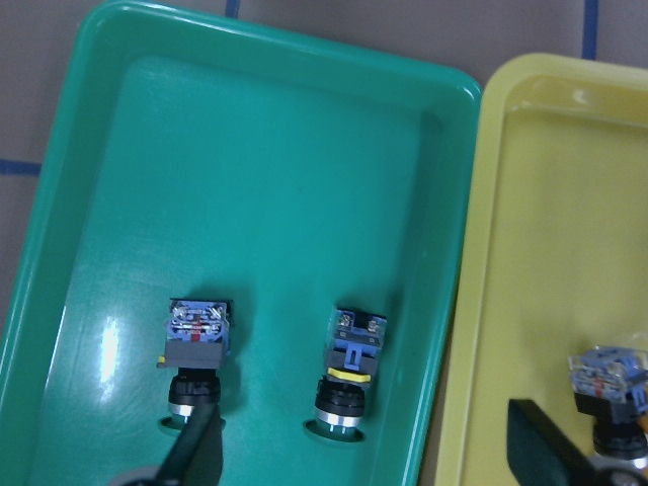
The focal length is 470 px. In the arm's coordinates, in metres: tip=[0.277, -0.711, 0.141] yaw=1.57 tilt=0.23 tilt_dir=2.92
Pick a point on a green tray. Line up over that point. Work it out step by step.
Green tray: pixel (279, 172)
Going straight down, the gripper lands at: (339, 366)
Error right in the image ≈ -0.034 m
Error up in the image ≈ 0.119 m
Image right, in the arm's axes = (cos(yaw), sin(yaw)) = (cos(1.57), sin(1.57)) = (0.001, 1.000)
Image up, in the arm's axes = (-sin(yaw), cos(yaw)) = (-1.000, 0.001)
Move = error right × image right + error up × image up = -0.034 × (0.001, 1.000) + 0.119 × (-1.000, 0.001) = (-0.119, -0.034) m
Goal = tip + move = (0.277, -0.711) + (-0.119, -0.034) = (0.158, -0.745) m
Length of the move = √((-0.119)² + (-0.034)²) = 0.124 m
Lined up to begin with (within 0.02 m)? 0.124 ≥ 0.02, so no
